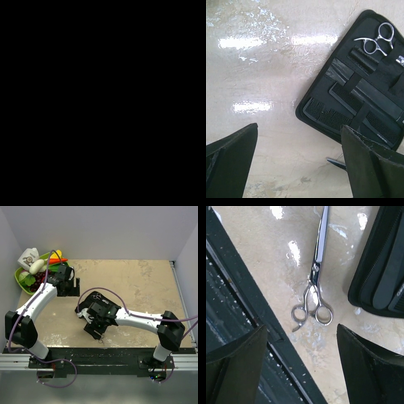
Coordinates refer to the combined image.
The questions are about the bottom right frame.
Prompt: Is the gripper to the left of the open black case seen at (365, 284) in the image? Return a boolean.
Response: true

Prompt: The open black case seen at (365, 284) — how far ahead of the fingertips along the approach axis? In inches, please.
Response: roughly 1.8 in

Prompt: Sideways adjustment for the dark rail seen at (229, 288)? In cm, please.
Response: 10.0 cm left

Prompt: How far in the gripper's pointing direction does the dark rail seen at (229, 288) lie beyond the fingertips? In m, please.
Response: roughly 0.081 m

